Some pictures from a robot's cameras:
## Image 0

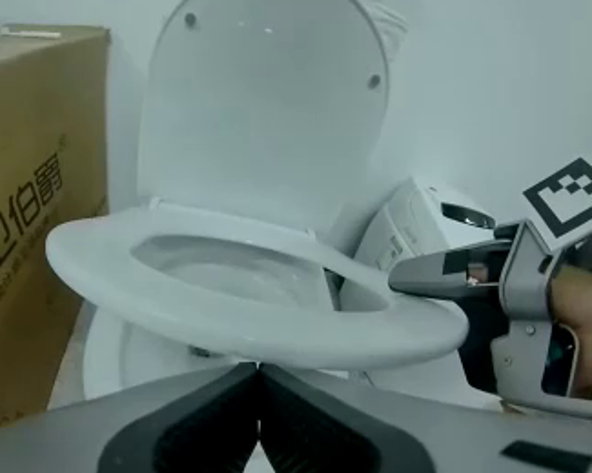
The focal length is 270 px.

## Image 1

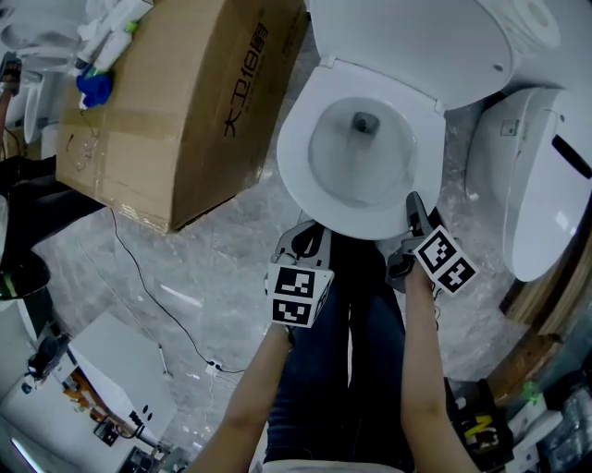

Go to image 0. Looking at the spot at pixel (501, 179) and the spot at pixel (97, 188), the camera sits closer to the spot at pixel (97, 188).
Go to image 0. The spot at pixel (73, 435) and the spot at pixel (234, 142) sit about 0.40 m from each other.
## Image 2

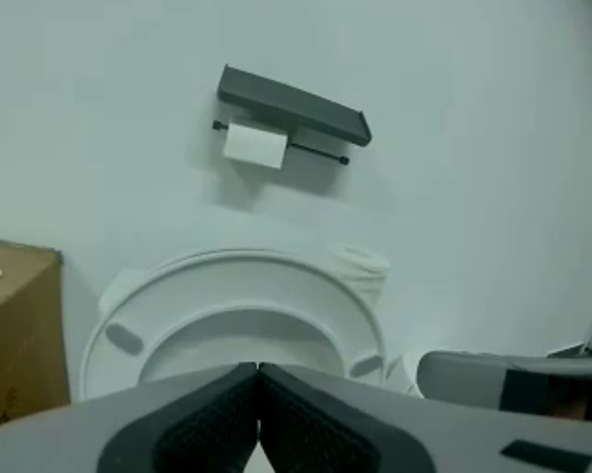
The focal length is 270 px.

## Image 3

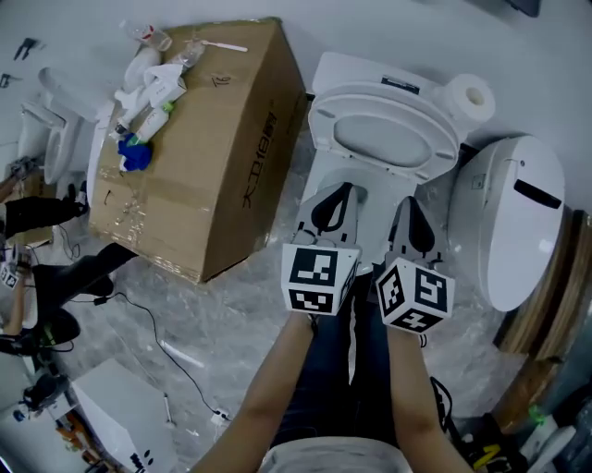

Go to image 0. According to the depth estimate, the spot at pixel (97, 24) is 0.42 m from the camera.
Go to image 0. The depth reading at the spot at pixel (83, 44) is 0.35 m.
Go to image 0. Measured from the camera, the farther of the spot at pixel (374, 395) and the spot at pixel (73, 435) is the spot at pixel (374, 395).
